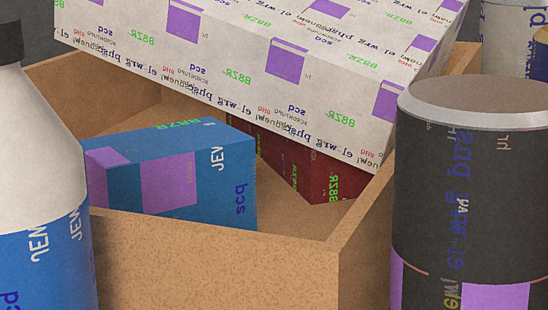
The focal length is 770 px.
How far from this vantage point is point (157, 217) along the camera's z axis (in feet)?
0.978

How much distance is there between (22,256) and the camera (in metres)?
0.248

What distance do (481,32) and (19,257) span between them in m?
0.479

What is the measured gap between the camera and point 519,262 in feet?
0.900

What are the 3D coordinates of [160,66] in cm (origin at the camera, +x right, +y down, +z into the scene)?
(-7.3, -5.7, 49.4)

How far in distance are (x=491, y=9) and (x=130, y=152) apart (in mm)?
343

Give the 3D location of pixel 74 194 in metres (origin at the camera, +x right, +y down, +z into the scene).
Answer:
(-0.067, 0.013, 0.260)

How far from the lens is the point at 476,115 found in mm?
261

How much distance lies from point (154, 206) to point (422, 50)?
189 mm

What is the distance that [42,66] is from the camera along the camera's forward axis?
0.565 meters

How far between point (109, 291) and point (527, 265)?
0.529 feet

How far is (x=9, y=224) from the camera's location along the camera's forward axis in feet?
0.796

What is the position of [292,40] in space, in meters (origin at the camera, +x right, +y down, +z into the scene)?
(0.011, -0.067, 0.451)

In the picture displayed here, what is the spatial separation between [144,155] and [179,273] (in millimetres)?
122

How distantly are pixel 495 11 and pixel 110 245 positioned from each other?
0.418 meters

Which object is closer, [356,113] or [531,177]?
[531,177]

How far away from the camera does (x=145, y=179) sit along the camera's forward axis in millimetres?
399

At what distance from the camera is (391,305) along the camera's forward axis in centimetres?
31.3

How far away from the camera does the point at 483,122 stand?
259 millimetres
